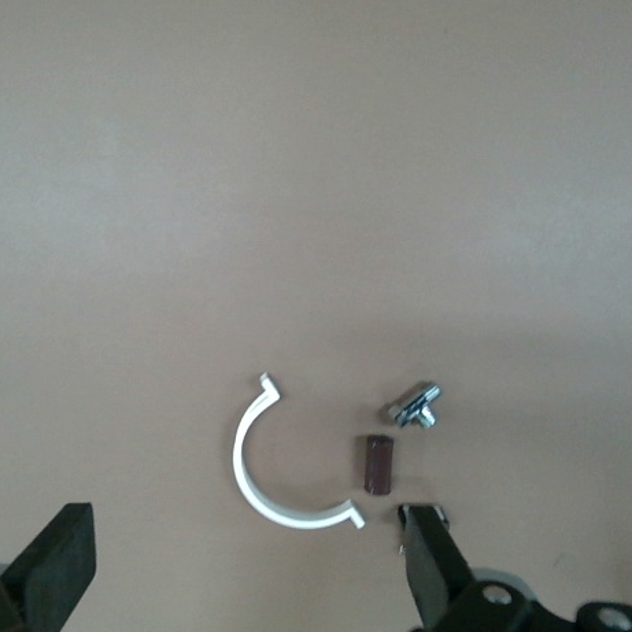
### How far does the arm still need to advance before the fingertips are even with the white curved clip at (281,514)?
Looks like 40.4 centimetres.

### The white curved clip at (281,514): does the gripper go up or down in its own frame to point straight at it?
You'd move down.

